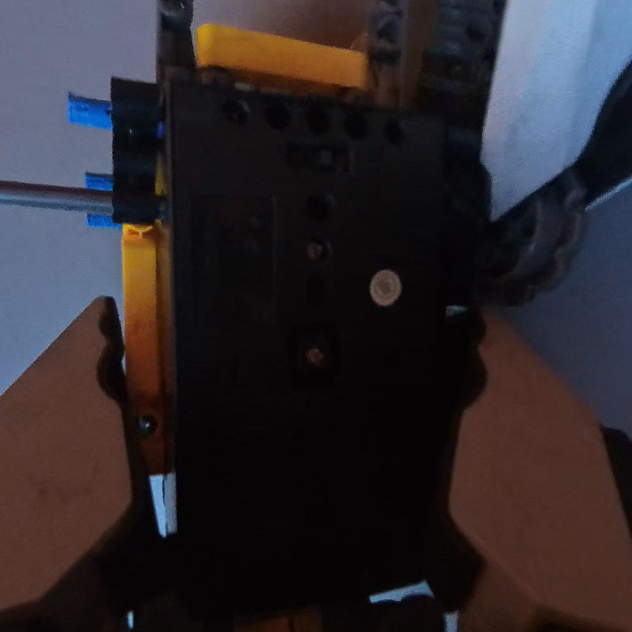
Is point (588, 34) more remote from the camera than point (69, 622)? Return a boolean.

True

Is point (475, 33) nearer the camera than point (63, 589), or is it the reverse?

Point (63, 589)

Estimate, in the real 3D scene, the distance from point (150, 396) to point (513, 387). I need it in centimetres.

7.3 cm

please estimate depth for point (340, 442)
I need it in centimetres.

10.0 cm

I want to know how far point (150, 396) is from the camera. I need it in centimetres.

10.0 cm

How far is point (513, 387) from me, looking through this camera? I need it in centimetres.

9.7 cm

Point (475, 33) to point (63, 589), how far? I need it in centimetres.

14.9 cm

